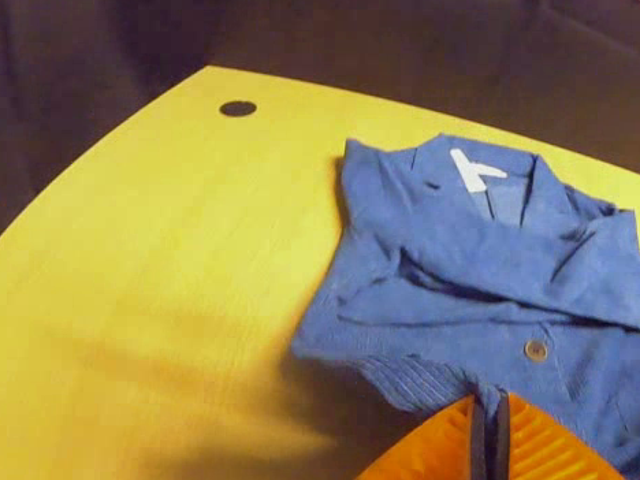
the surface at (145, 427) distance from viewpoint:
0.267 m
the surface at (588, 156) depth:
0.608 m
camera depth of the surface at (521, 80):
0.548 m
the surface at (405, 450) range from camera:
0.110 m
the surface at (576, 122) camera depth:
0.567 m
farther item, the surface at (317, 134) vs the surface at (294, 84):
the surface at (294, 84)
